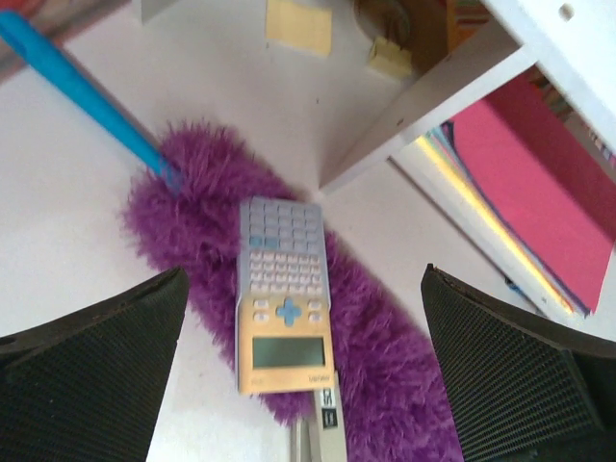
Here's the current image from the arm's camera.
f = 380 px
Nudging the handle so it sits nearer the image's vertical centre line means moving it which way, left or right?
right

Splitting the image down the middle, would the right piece hold more or less of the handle than the left piece?
less

If the picture were mirrored top-to-bottom, would the calculator then sit nearer the bottom edge than the handle?
no

